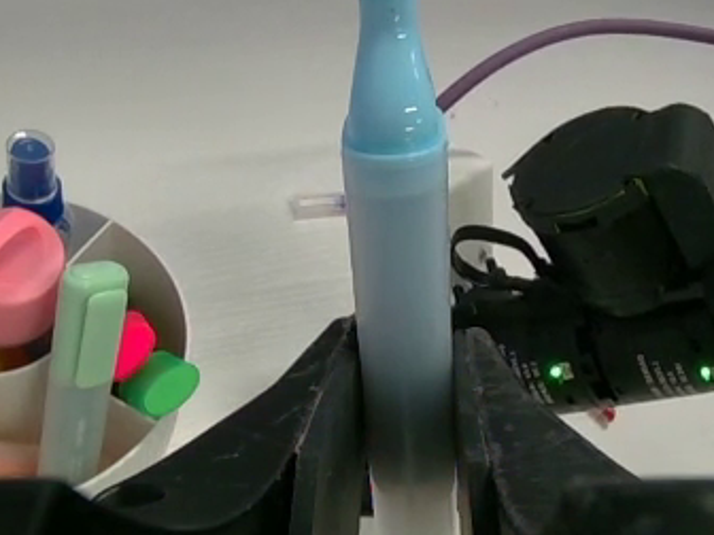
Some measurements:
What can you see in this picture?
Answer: A gripper holds a marker upright over a white surface, with a round divided holder of pens and bottles on the left and a black device with small lights and a cable on the right.
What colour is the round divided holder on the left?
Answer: white or light grey
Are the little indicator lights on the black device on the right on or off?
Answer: on
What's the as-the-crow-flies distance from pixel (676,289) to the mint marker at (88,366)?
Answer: 21 cm
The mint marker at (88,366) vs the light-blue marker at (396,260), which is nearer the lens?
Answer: the light-blue marker
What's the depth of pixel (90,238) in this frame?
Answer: 39 cm
